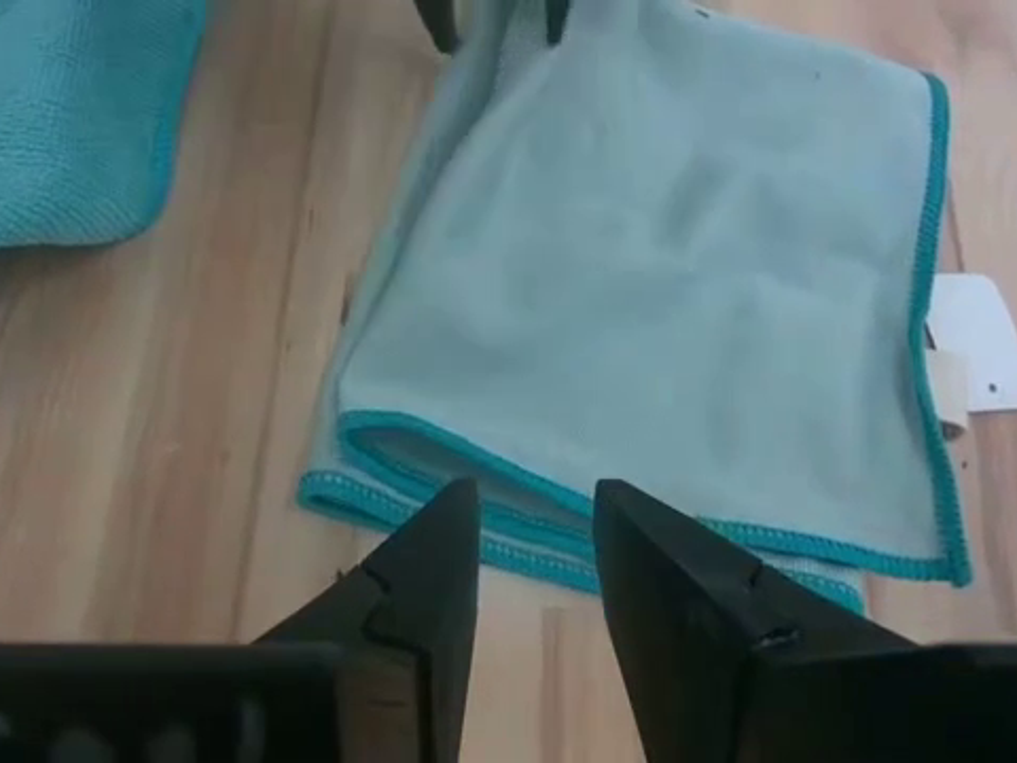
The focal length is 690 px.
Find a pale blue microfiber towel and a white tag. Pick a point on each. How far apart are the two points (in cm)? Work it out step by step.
Pale blue microfiber towel: at (640, 308), depth ~ 21.0 cm
White tag: at (969, 321), depth ~ 23.7 cm
Difference across the image ~ 12.1 cm
Depth difference = 23.7 - 21.0 = 2.7 cm
Straight-line distance = sqrt(difference across the image**2 + depth difference**2) = sqrt(12.1**2 + 2.7**2) = 12.4 cm
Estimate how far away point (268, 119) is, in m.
0.203
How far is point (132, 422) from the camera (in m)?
0.172
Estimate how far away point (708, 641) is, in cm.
6.6
